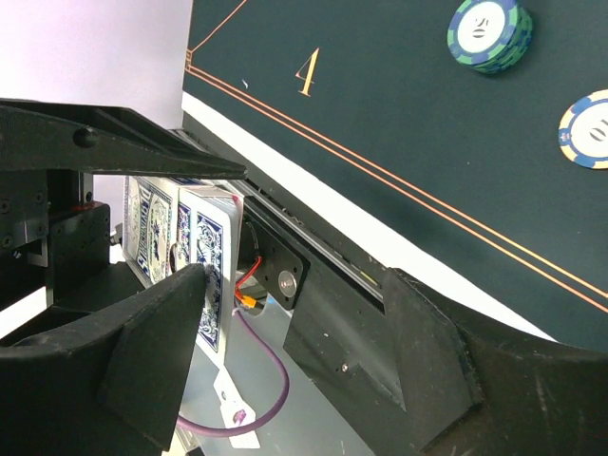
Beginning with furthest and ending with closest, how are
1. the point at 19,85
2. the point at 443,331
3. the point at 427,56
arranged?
the point at 19,85 → the point at 427,56 → the point at 443,331

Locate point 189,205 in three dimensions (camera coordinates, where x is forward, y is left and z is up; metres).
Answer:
(0.150, 0.045, 0.008)

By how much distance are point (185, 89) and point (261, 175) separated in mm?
221

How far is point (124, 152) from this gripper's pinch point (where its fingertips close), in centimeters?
9.0

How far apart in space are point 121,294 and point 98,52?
0.459m

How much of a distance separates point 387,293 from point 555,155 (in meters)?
0.151

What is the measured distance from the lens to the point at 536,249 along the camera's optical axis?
0.230 m

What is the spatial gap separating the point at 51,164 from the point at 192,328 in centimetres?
8.3

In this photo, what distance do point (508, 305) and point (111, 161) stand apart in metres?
0.249

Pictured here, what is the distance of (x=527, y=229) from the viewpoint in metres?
0.232

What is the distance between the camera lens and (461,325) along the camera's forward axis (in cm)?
8.7

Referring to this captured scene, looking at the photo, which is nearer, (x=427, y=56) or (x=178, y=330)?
(x=178, y=330)

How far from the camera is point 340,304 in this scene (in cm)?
36.8

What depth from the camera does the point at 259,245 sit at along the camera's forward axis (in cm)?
44.5

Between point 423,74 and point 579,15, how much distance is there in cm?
9.5

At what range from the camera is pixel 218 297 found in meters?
0.142

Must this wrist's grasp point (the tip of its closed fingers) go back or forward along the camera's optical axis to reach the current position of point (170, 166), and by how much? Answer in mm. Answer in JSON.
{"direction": "forward", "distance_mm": 24}

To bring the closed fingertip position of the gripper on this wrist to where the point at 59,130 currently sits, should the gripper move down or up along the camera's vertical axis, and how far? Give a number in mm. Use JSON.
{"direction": "up", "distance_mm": 55}

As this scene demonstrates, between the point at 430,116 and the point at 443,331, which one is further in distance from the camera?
the point at 430,116

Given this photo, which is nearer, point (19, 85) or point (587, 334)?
point (587, 334)

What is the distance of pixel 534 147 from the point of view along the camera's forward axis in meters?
0.224

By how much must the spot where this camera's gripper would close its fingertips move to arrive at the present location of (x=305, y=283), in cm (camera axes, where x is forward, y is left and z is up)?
(25.3, -0.7, -4.2)

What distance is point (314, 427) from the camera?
42.1cm

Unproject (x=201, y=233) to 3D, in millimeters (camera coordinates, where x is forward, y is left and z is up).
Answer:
(146, 39, -3)

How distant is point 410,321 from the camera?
4.57 inches

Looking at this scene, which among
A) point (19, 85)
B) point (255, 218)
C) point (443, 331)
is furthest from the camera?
point (19, 85)

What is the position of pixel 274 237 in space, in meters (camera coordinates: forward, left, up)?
(0.420, 0.031, -0.012)
